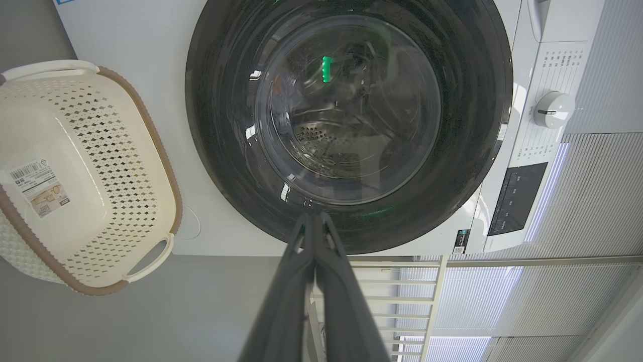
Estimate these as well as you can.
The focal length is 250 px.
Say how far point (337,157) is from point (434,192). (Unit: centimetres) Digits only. 16.9
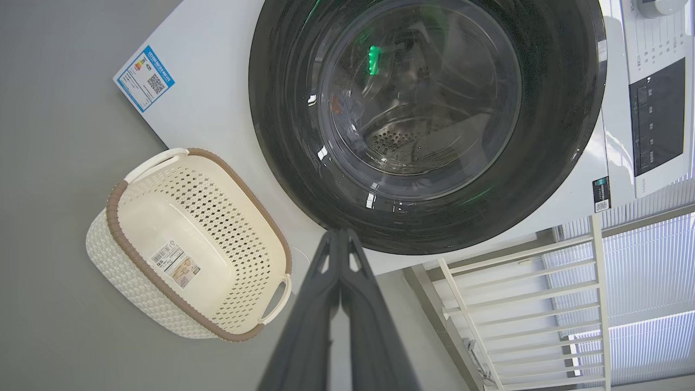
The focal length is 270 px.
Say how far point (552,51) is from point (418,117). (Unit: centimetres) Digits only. 18.0
